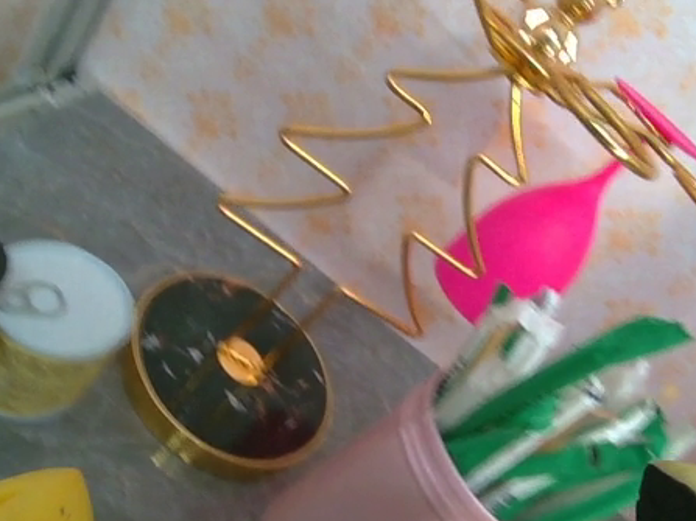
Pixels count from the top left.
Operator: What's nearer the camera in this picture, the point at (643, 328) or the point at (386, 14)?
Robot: Closer: the point at (643, 328)
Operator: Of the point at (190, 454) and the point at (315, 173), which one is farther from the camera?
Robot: The point at (315, 173) is further.
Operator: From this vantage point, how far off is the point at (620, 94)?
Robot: Roughly 34.9 centimetres from the viewpoint.
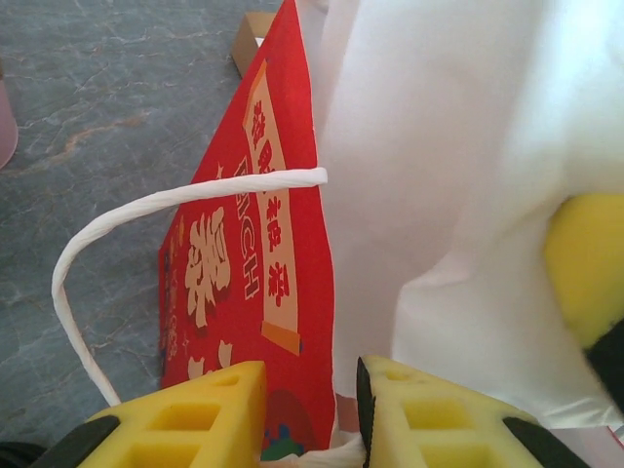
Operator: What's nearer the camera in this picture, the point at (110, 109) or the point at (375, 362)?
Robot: Closer: the point at (375, 362)
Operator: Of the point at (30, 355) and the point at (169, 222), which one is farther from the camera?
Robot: The point at (169, 222) is further.
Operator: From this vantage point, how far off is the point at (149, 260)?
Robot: Roughly 33.7 centimetres from the viewpoint.
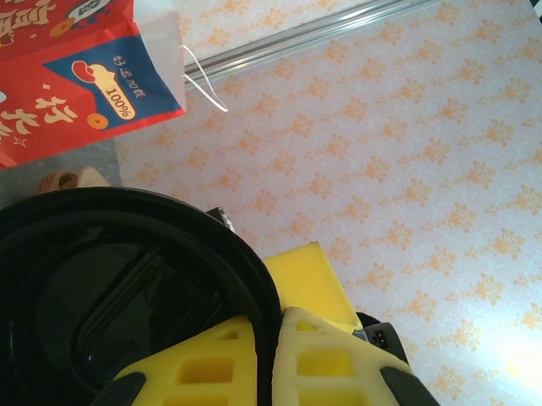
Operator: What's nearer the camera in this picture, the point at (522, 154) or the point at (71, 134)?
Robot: Closer: the point at (71, 134)
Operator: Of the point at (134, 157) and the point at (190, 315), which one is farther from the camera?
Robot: The point at (134, 157) is further.
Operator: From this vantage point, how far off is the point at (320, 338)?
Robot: Roughly 7.4 centimetres from the viewpoint.
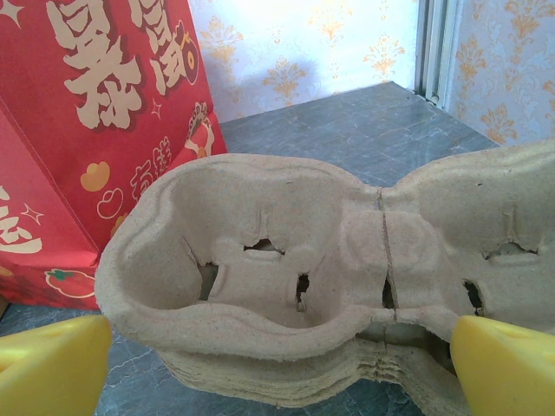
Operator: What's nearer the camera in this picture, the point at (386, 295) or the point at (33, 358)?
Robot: Closer: the point at (33, 358)
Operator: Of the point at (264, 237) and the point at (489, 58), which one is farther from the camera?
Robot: The point at (489, 58) is further.
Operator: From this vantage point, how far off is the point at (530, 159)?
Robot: Roughly 14.5 centimetres from the viewpoint.
